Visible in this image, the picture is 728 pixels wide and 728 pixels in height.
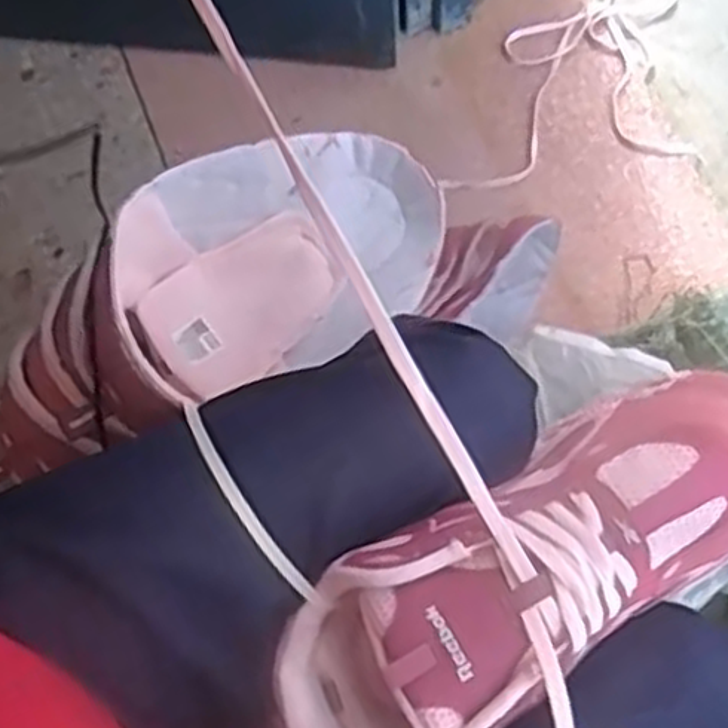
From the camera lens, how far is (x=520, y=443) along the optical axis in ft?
1.696

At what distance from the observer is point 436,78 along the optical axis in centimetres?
106.6

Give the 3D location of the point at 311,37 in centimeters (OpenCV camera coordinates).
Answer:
(-5.0, -30.9, 94.8)

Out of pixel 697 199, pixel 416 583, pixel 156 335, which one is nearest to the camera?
pixel 416 583

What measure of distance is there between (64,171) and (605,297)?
22.01 inches

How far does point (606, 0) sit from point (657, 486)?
80.9cm

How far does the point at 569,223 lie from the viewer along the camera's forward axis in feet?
3.271

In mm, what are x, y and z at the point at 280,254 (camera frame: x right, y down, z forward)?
(-55, -72, 663)

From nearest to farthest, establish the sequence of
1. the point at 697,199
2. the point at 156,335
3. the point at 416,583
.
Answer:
the point at 416,583, the point at 156,335, the point at 697,199

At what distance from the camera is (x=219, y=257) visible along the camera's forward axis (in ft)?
2.158

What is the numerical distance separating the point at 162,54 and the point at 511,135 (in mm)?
379

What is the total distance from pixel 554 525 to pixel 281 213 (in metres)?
0.303

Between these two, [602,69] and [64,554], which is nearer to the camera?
[64,554]

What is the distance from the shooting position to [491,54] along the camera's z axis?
106.8 centimetres

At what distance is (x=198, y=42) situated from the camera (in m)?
1.070

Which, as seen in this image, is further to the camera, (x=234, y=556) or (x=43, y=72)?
(x=43, y=72)

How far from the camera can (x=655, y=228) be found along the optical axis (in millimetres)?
992

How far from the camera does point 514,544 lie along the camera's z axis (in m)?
0.449

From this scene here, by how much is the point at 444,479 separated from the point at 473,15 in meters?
0.737

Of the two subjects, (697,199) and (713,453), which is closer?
(713,453)

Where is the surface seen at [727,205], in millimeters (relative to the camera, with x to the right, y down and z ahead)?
(378, -164, 1024)

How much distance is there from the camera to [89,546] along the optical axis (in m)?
0.463
